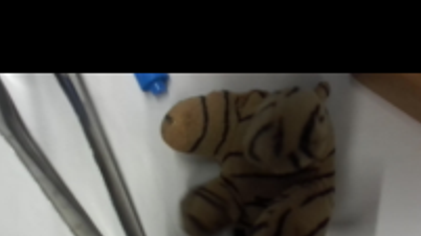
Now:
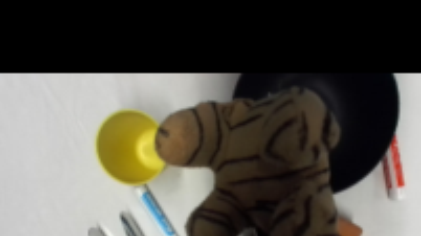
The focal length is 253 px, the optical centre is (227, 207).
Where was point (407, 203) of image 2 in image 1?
out of view
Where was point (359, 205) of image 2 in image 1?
out of view
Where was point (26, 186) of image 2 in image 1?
out of view
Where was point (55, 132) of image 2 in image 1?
out of view
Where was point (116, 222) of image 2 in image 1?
out of view
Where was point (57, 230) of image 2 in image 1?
out of view
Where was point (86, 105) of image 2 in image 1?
out of view
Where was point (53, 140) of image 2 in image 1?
out of view
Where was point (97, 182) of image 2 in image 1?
out of view
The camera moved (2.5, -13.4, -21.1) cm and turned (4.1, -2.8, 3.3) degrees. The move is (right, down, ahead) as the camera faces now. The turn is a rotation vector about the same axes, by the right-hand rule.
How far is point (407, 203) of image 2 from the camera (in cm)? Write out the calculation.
In image 1: out of view, so can't triangulate
Depth by eye ≈ 33.8 cm
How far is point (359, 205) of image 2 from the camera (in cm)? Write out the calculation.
In image 1: out of view, so can't triangulate
Depth by eye ≈ 34.2 cm
